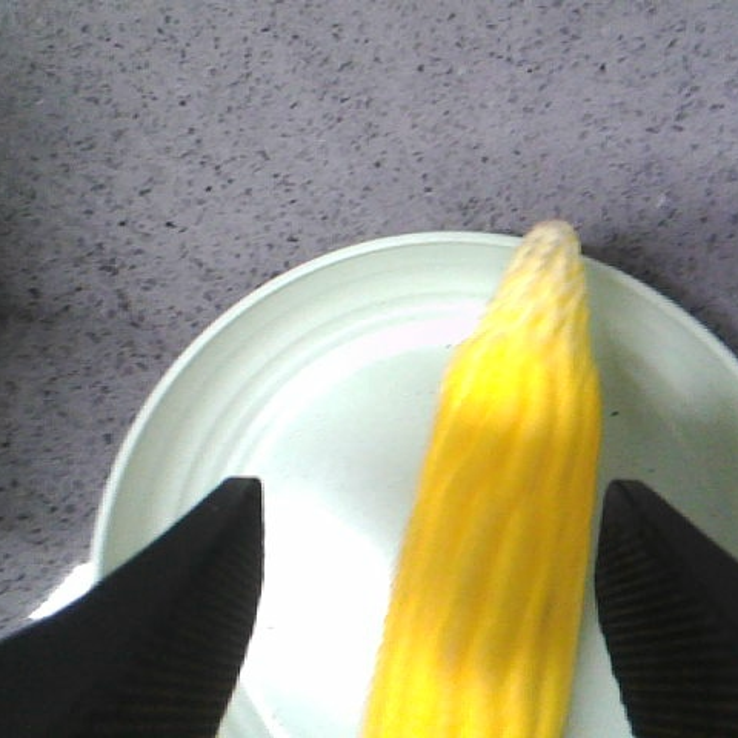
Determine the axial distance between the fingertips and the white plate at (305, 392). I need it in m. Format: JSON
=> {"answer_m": 0.109}
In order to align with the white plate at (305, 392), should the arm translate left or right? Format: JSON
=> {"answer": "left"}
